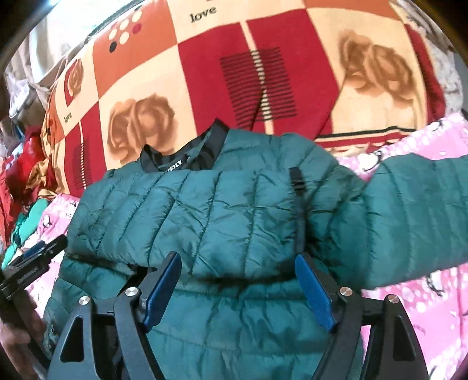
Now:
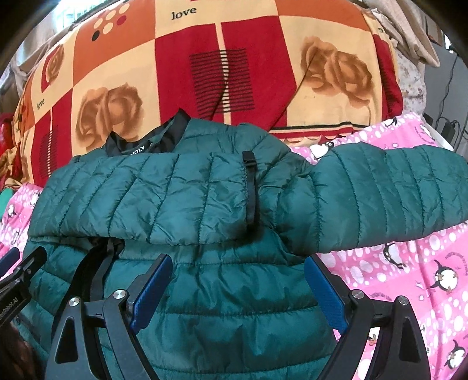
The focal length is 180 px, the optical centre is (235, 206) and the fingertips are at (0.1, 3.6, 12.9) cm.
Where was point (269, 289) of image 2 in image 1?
[312, 329]
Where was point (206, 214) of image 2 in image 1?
[252, 247]
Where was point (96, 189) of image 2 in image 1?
[132, 213]
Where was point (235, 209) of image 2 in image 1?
[283, 242]
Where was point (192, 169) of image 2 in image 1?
[235, 192]
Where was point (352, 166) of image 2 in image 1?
[405, 187]
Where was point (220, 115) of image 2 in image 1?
[261, 123]
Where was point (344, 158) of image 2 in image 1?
[397, 177]
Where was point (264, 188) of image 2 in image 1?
[314, 213]
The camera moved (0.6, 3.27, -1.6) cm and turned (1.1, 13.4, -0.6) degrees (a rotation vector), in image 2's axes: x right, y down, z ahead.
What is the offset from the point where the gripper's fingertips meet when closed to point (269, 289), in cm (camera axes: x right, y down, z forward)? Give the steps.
In image 1: (312, 329)
Lens distortion: too large to triangulate
Depth ≈ 13.5 cm
Right of the camera ≈ 2.8 cm
Down from the camera ≈ 6.9 cm
Offset = (right, down, depth) - fingertips = (2.8, 6.9, 13.5) - (0.1, 3.6, 12.9) = (2.7, 3.3, 0.6) cm
Between the fingers? no
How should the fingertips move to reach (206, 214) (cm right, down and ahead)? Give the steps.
In image 1: (252, 247)
Lens distortion: small
With the camera's turn undone = (252, 247) rotated by (-1.1, -13.4, 0.6) degrees = (209, 251)
Disparity in y = 251 - 214 = 37 px
Pixels from centre = 251 - 206 = 45 px
Depth = (focal length · move down - pixels from centre · move ahead) / disparity = (180 · 3.27 - 45 · (-1.6)) / 37 = (588.6 - (-72)) / 37 = 660.6 / 37 = 17.9 cm
Right of the camera = (x - centre x) · depth / focal length = (206 - 235) · 17.9 / 180 = -2.9 cm
Down from the camera = (y - centre y) · depth / focal length = (214 - 206) · 17.9 / 180 = 0.8 cm
Offset = (right, down, depth) - fingertips = (-2.9, 0.8, 17.9) - (0.1, 3.6, 12.9) = (-3.0, -2.8, 5.0) cm
Between the fingers? no
